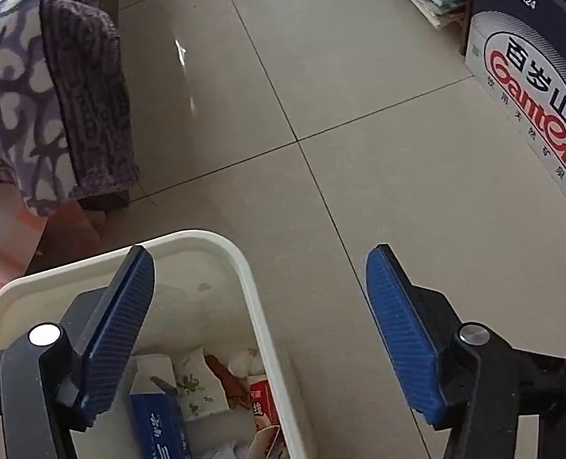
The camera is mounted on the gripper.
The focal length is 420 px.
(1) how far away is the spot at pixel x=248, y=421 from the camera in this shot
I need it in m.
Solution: about 0.436m
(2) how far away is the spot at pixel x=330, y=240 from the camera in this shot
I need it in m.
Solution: about 0.541m
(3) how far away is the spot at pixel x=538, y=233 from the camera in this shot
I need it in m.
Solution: about 0.488m
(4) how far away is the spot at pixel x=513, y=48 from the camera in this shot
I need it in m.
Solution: about 0.462m
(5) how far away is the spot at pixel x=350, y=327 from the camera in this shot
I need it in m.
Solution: about 0.491m
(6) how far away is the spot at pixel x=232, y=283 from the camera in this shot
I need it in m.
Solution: about 0.313m
